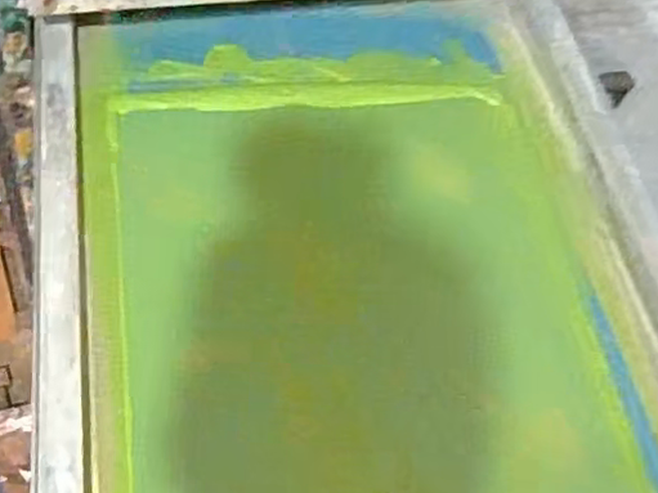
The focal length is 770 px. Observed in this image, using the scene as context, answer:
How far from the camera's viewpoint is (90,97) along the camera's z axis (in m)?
0.69

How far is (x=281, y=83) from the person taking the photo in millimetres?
755

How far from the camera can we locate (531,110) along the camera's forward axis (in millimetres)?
788

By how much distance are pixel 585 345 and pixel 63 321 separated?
0.41m

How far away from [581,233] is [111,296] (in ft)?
1.30

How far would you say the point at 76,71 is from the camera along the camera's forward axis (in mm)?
699

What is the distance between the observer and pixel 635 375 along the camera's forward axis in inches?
25.67

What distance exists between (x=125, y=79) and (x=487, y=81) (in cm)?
33.7

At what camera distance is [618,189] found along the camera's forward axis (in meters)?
0.74

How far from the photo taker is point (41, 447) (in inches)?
18.63

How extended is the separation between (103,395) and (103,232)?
14.6 centimetres

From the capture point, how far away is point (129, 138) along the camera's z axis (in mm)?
698

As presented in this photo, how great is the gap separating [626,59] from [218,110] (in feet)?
2.38

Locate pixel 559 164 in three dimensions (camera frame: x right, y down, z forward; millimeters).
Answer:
(186, -65, 753)

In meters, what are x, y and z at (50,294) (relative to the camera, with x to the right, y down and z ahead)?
(-0.207, 0.034, 0.545)

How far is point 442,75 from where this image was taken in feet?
2.62

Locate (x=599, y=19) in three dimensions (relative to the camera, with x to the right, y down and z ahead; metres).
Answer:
(0.353, -0.305, 1.268)
